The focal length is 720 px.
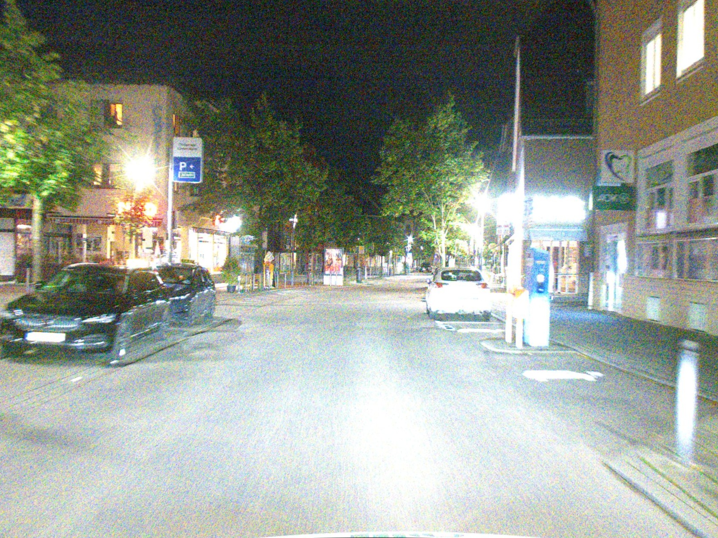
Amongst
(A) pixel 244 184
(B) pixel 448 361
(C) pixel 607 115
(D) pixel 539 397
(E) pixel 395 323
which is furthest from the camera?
(A) pixel 244 184

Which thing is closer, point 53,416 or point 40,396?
point 53,416

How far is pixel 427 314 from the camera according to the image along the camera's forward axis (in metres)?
22.0

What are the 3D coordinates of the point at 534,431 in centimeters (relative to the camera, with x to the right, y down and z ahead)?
(163, 144, 671)

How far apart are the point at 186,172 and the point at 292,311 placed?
248 inches

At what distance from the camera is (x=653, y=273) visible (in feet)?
65.9

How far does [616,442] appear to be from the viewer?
634 centimetres

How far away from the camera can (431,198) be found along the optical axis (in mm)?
37900

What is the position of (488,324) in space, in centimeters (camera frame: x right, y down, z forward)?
(331, 137, 1852)

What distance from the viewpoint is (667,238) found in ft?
60.8

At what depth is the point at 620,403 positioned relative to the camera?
809 centimetres

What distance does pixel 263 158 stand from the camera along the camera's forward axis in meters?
39.1

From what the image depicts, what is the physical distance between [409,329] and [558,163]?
16702mm

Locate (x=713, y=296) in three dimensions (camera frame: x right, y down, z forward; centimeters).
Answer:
(783, 58, 1588)

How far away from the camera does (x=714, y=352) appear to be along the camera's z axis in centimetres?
1208

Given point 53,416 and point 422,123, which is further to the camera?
point 422,123

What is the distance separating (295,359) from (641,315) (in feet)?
41.4

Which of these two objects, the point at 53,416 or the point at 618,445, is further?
the point at 53,416

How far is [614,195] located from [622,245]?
90.8 inches

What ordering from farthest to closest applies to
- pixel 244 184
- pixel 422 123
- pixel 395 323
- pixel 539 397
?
pixel 422 123
pixel 244 184
pixel 395 323
pixel 539 397

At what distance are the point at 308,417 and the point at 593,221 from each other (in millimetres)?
20127

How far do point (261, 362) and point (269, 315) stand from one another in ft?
34.2

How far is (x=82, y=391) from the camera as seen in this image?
8.82 m
